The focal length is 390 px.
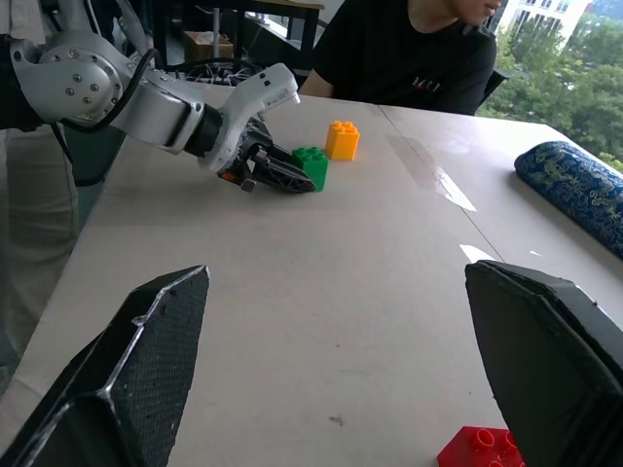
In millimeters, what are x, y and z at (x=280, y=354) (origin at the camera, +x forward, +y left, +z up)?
(255, 17, -81)

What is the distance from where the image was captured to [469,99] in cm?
88.5

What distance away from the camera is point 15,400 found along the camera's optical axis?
204 millimetres

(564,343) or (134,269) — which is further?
(134,269)

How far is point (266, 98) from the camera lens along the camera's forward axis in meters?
0.347

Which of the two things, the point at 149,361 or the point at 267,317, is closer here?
the point at 149,361

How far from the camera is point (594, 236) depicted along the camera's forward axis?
44.1 cm

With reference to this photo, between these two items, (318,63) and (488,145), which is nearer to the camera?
(488,145)

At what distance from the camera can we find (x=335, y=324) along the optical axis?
0.926ft

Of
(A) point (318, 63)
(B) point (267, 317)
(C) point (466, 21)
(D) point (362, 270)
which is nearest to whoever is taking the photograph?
(B) point (267, 317)

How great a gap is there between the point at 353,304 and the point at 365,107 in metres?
0.501

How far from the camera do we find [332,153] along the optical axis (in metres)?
0.489

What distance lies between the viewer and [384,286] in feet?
1.055

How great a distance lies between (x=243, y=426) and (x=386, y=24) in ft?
2.806

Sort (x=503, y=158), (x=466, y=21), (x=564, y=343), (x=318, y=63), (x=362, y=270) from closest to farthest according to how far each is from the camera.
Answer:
(x=564, y=343) → (x=362, y=270) → (x=503, y=158) → (x=466, y=21) → (x=318, y=63)

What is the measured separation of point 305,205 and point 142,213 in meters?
0.153

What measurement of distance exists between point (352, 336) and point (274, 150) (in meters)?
0.209

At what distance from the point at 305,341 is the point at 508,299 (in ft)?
0.666

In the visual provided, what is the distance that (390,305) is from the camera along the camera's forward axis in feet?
1.004

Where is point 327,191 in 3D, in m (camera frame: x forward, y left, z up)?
(0.423, -0.023, 0.046)

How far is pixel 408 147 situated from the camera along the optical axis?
56.0 centimetres

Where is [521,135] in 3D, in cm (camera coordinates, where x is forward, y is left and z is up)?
(71.8, -40.4, 18.3)

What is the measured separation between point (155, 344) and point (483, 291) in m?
0.072
